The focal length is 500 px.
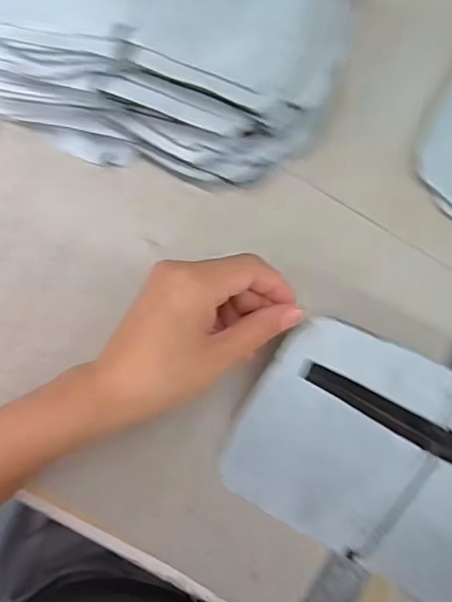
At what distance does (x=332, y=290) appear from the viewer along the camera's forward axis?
0.364 meters

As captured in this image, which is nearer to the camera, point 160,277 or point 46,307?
point 160,277

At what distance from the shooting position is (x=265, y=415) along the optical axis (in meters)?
0.324

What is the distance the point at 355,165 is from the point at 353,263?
0.068m

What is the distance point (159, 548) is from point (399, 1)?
1.297 feet

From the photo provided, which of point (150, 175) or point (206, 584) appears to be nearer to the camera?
point (206, 584)

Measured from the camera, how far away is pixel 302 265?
14.43 inches

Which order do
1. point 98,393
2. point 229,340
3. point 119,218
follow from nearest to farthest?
1. point 98,393
2. point 229,340
3. point 119,218

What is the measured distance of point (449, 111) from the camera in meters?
0.372

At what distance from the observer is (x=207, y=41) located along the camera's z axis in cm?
29.8

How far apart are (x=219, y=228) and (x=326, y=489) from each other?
18.8 centimetres

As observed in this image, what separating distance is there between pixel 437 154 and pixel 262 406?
0.213 m

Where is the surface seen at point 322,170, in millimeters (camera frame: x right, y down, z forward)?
(64, -88, 367)

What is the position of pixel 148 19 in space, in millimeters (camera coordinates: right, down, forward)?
(-45, -153, 286)

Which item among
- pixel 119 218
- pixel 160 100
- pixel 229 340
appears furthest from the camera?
pixel 119 218

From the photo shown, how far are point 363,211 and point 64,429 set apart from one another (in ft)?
0.805

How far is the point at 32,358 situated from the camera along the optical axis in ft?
1.080

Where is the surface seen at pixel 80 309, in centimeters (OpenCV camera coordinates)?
(-10.3, 0.7, 34.1)

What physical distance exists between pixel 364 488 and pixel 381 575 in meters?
0.062

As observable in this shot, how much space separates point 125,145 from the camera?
353mm

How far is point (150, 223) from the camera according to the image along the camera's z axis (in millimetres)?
353

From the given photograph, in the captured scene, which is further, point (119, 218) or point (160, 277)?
point (119, 218)

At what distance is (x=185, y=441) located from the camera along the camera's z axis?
320 mm
